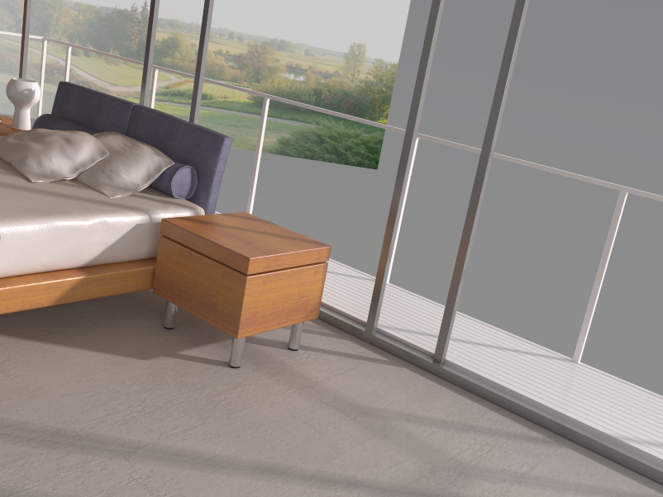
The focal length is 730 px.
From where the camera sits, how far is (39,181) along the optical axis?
12.5ft

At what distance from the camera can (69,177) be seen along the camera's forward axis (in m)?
3.92

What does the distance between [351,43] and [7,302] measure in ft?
71.9

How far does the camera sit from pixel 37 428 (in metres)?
2.68

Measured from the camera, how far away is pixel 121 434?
274 centimetres

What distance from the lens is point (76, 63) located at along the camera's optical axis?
22537 mm

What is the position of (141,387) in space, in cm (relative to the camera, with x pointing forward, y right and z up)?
(311, -80, -59)

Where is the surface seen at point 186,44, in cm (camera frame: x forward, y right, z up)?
(2295, -455, 639)

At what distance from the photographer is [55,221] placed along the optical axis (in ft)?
10.7

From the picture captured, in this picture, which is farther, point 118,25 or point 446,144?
point 118,25

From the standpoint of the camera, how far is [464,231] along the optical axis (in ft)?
11.8

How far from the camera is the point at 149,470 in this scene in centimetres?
256

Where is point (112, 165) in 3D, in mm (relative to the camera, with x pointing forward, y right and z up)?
(3949, -1179, 447)

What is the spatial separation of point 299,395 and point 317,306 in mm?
561

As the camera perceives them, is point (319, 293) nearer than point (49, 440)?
No

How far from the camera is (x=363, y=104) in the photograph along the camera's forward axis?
24473 millimetres

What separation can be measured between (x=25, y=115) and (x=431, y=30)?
303 cm

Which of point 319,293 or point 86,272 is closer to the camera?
point 86,272

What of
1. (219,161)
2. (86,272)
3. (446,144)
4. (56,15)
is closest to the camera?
(86,272)

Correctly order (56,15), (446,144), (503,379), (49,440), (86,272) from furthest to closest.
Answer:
(56,15)
(446,144)
(503,379)
(86,272)
(49,440)

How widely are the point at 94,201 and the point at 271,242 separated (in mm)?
919

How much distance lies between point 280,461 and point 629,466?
153cm

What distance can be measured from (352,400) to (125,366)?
1.02 m
